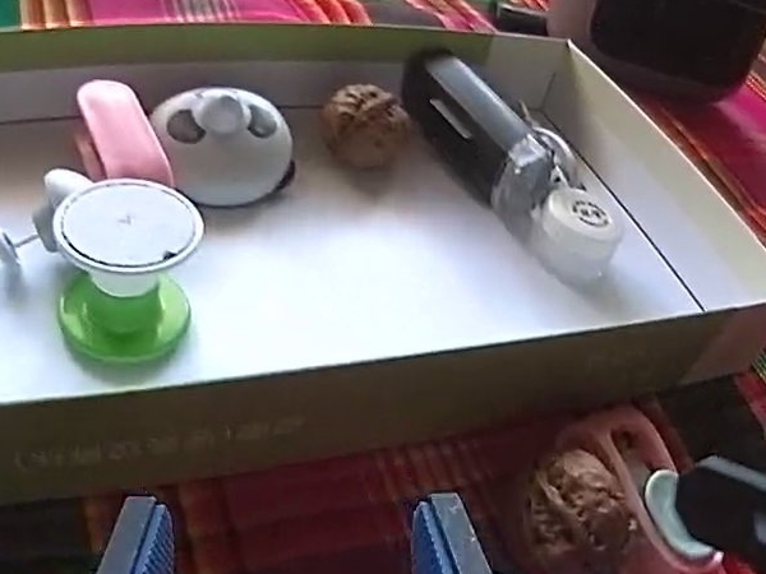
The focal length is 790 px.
In reality, the walnut located at (363, 120) is 2.9 cm wide.
The straight-line distance between the pink clip located at (114, 138) and the walnut located at (363, 120) is 8.0 cm.
